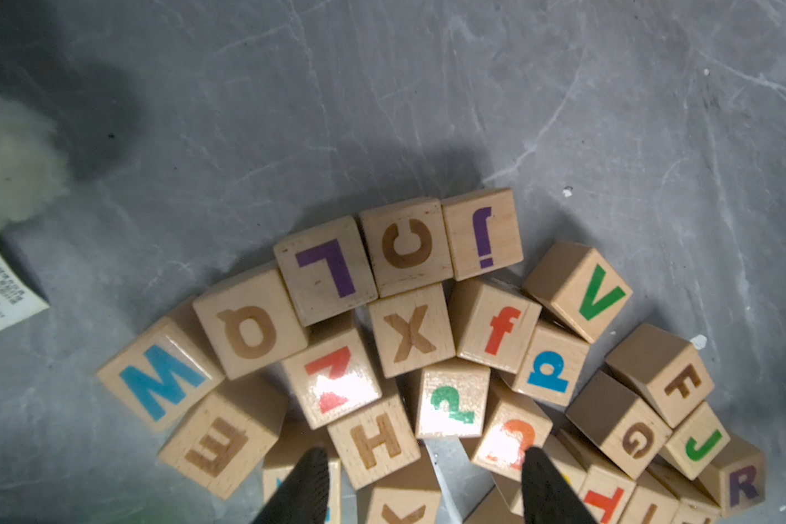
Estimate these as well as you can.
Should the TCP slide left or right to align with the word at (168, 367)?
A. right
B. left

B

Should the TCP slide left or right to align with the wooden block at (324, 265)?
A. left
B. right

A

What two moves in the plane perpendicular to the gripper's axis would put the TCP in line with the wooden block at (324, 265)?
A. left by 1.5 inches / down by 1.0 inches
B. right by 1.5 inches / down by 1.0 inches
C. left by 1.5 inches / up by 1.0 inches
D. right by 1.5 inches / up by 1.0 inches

C

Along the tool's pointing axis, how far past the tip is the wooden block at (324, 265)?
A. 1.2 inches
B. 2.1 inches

B

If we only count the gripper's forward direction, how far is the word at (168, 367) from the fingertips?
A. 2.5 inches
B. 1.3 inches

B

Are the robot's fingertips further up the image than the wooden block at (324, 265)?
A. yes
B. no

B

